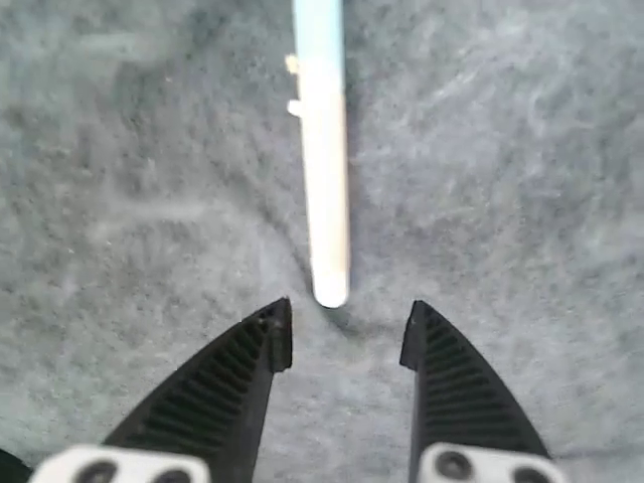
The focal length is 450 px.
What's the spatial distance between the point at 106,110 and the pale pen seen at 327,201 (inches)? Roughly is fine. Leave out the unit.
3
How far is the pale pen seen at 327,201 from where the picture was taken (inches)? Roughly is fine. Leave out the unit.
6
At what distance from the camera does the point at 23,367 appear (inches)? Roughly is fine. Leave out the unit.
7
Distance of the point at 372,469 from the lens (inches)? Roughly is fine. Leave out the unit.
8
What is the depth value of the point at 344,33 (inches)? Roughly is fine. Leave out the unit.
5
